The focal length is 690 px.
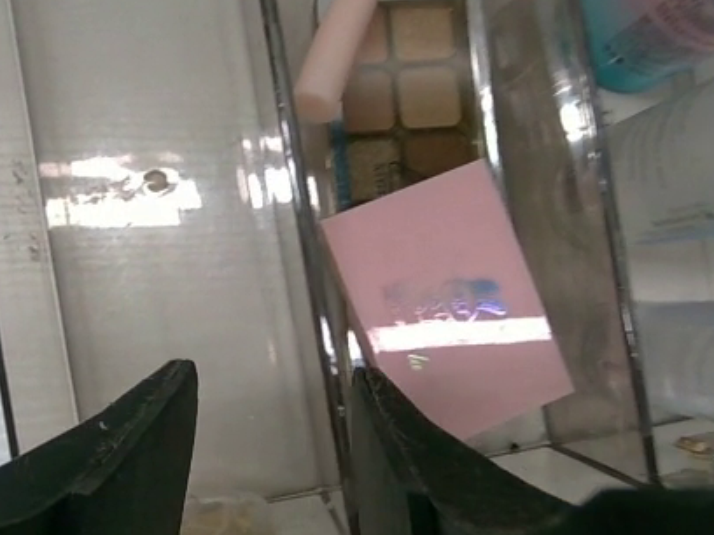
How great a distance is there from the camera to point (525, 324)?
196mm

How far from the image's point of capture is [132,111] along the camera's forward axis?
0.217 metres

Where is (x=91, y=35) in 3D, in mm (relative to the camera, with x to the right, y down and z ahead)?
(-86, -75, 217)

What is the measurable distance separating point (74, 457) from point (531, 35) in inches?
6.99

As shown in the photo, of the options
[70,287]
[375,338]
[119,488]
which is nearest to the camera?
[119,488]

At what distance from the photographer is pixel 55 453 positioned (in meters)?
0.089

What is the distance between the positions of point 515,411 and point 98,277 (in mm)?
133

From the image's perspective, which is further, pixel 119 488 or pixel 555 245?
pixel 555 245

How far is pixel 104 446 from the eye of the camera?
3.61 inches

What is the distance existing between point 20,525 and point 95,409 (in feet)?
0.531

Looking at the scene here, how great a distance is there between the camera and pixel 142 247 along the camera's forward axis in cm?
21.5

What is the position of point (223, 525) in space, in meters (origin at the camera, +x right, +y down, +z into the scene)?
(-0.037, 0.072, 0.185)

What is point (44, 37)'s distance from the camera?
0.214 meters

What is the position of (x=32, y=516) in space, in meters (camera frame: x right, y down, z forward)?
(-0.032, 0.024, 0.063)

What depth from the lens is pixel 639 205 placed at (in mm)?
195

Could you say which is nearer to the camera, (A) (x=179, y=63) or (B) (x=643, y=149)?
(B) (x=643, y=149)

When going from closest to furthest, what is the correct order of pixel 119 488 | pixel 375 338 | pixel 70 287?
1. pixel 119 488
2. pixel 375 338
3. pixel 70 287

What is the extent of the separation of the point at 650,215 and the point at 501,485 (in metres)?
0.134

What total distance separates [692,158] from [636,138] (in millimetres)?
27

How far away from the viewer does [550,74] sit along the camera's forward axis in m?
0.199

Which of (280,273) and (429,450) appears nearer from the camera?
(429,450)

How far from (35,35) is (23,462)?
0.567 feet

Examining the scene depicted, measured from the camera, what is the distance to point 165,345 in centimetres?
21.5
